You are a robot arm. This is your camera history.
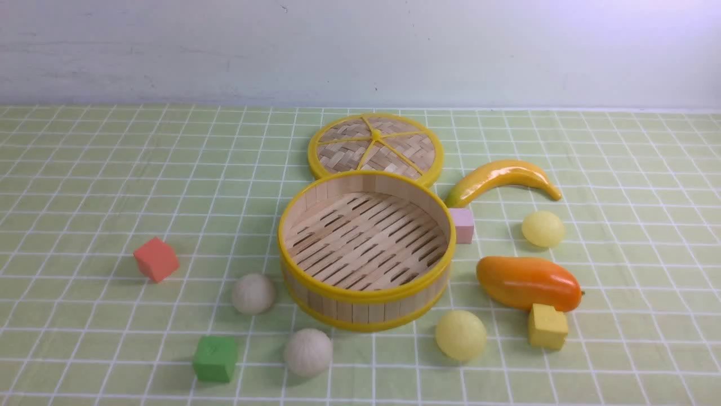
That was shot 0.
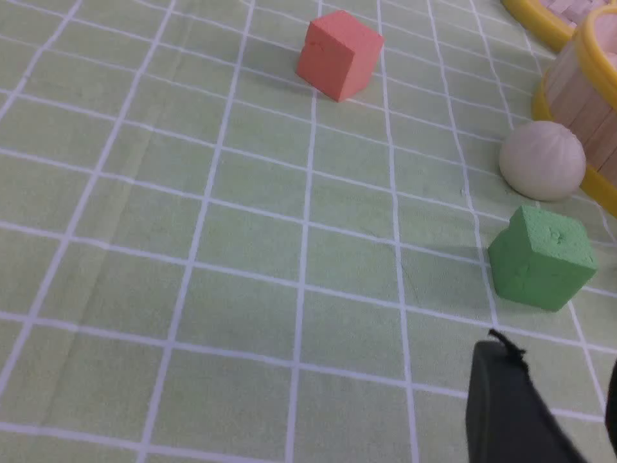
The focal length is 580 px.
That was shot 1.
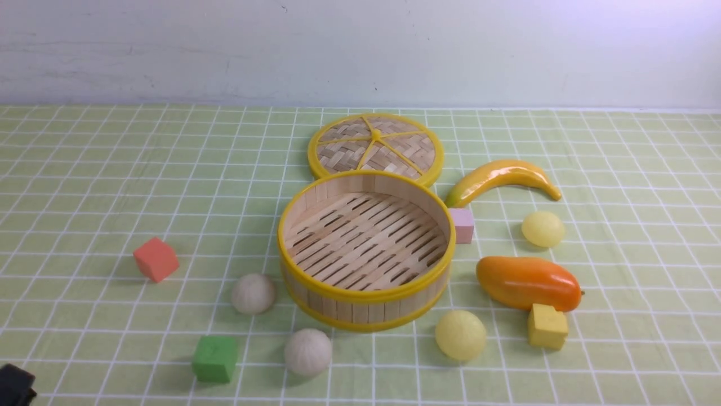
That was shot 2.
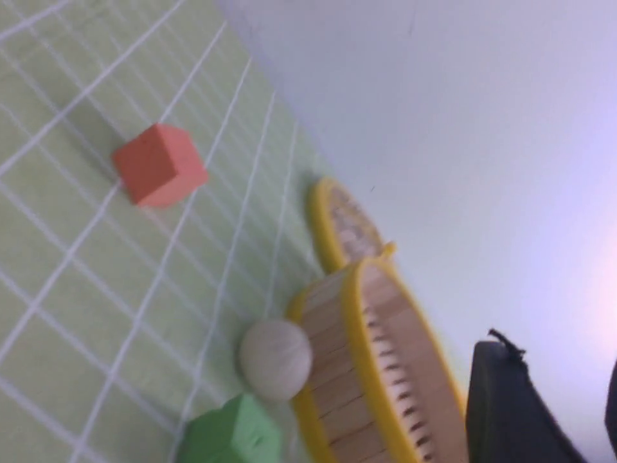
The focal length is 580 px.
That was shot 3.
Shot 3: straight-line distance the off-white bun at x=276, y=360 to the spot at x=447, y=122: 50.1 cm
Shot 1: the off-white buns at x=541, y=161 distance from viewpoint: 33.5 cm
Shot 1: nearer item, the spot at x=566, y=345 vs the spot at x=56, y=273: the spot at x=56, y=273
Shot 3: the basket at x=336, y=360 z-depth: 40.6 cm
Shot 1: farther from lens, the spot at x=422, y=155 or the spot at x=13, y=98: the spot at x=422, y=155
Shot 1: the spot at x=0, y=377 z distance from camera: 19.1 cm
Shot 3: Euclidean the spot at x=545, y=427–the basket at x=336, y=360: 32.7 cm
